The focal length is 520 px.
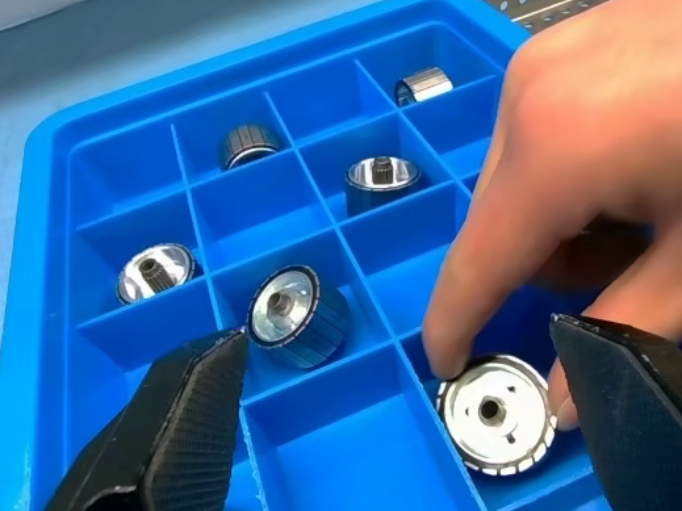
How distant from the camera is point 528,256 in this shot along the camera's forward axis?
12.6 cm

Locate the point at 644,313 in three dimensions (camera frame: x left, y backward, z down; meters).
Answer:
(-0.070, -0.117, 0.013)

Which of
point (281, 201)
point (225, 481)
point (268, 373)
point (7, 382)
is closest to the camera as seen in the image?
point (225, 481)

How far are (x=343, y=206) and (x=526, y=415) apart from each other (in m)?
0.130

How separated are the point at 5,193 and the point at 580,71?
33.0 cm

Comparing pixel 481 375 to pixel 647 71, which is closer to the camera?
pixel 647 71

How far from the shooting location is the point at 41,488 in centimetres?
13.2

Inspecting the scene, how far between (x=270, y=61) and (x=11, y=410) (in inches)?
7.53

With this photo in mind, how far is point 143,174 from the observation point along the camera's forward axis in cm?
26.8

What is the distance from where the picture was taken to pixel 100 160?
0.258 m

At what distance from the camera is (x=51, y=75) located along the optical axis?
40.7cm

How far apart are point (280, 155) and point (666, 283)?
0.164 meters

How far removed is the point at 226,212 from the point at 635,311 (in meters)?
0.175

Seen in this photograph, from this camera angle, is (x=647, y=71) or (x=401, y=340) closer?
(x=647, y=71)

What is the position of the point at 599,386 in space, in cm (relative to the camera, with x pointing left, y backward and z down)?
(-4.4, -8.6, 2.2)

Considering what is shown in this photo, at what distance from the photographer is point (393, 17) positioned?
0.876 ft

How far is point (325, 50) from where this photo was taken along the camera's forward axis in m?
0.266

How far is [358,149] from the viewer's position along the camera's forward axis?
0.797 feet

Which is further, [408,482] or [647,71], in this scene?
[408,482]

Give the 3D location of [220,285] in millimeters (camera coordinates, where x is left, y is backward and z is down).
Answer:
(45, -194, 12)

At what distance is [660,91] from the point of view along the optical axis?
0.310ft

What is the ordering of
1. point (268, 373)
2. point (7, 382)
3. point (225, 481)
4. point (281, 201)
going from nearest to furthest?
1. point (225, 481)
2. point (7, 382)
3. point (268, 373)
4. point (281, 201)
